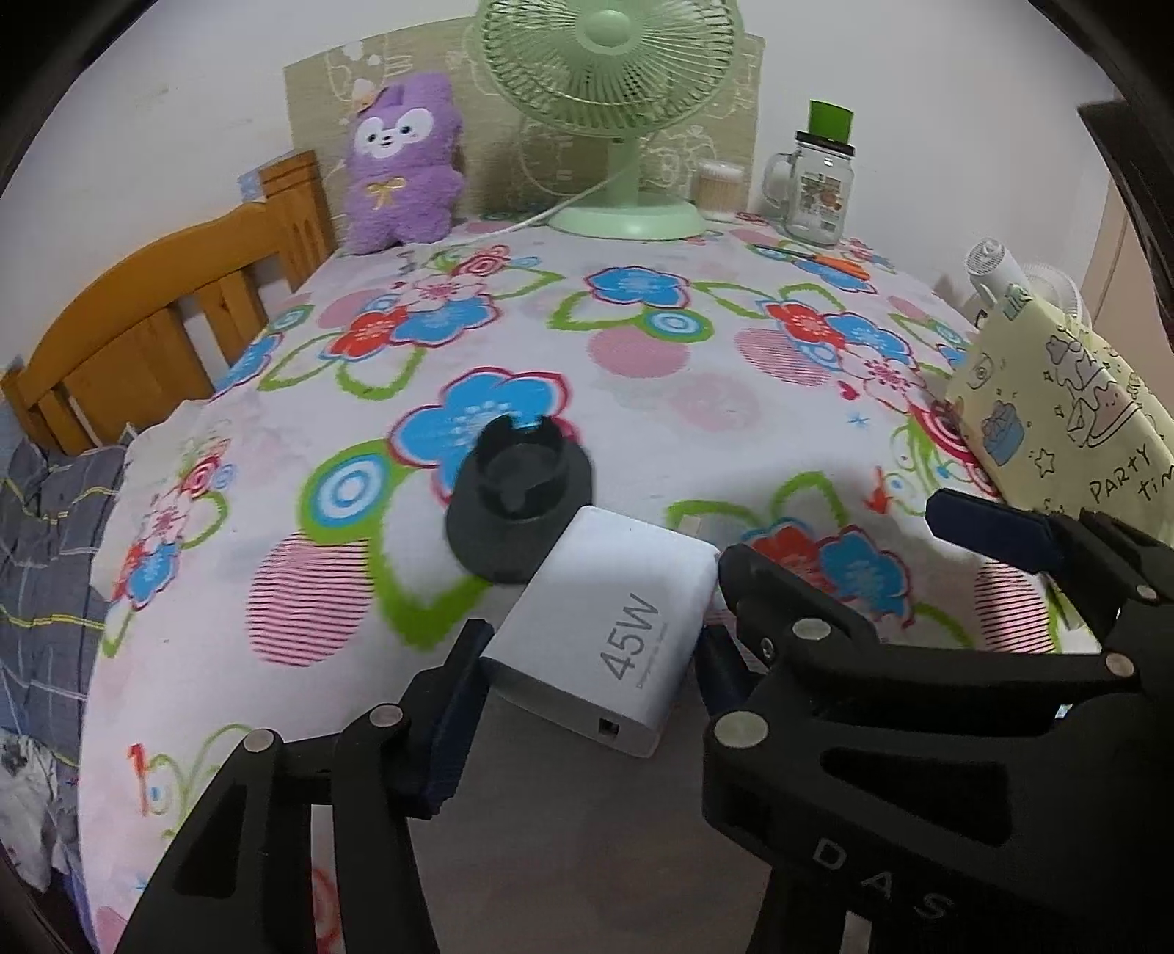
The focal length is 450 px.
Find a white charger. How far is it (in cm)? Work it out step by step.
Pixel: (593, 650)
Edges: (523, 593), (690, 656)
Size in pixels = sqrt((690 - 523)**2 + (656 - 593)**2) = 178 px
True size ~ 4.3 cm
Distance = focal length * true size / size in pixels = 450 * 4.3 / 178 = 10.9 cm
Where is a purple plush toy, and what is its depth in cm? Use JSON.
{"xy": [405, 183], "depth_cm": 34.0}
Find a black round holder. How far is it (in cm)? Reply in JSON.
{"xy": [515, 534], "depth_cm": 15.2}
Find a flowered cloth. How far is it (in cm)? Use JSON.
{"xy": [752, 382], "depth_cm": 21.9}
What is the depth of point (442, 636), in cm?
13.3
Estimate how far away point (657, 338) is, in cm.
24.5
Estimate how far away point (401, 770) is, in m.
0.061
